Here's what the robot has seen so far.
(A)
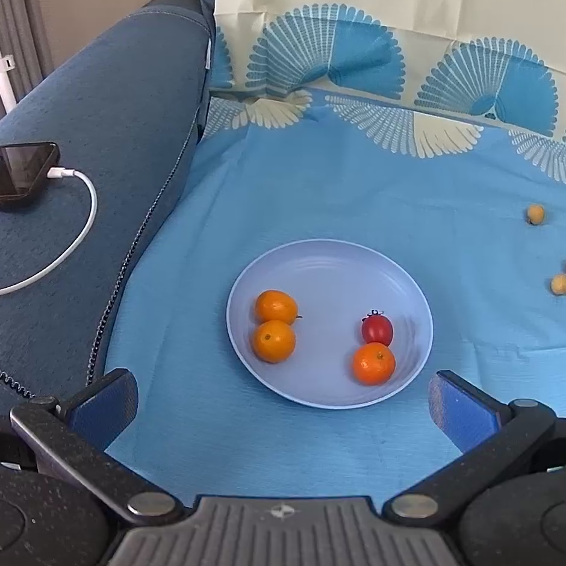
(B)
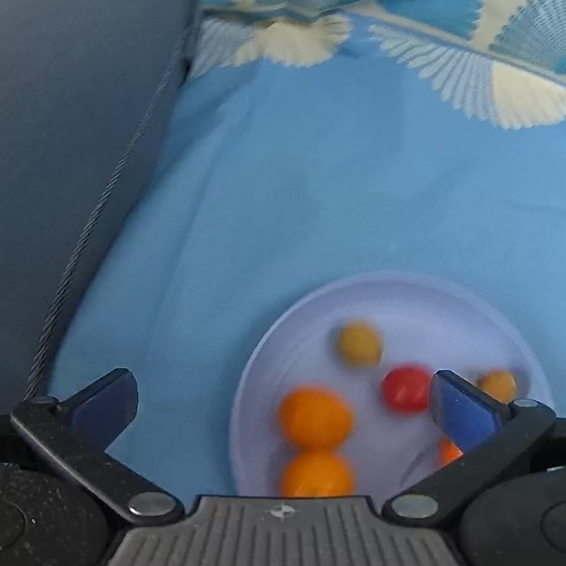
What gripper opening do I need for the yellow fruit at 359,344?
0.029 m

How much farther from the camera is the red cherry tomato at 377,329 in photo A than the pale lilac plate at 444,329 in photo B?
0.131 m

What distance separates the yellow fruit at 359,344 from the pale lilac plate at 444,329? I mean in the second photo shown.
0.059 m

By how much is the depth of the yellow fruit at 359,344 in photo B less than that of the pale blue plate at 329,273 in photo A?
0.207 m

